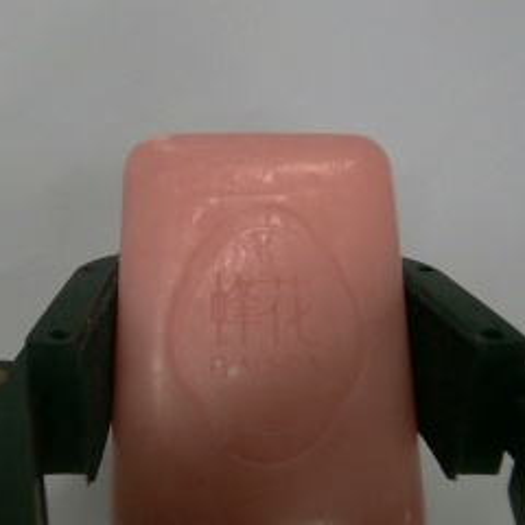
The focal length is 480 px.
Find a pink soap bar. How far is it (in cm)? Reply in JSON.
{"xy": [267, 429], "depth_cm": 7.6}
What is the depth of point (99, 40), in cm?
15.4
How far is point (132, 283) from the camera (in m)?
0.083
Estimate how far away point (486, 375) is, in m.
0.068
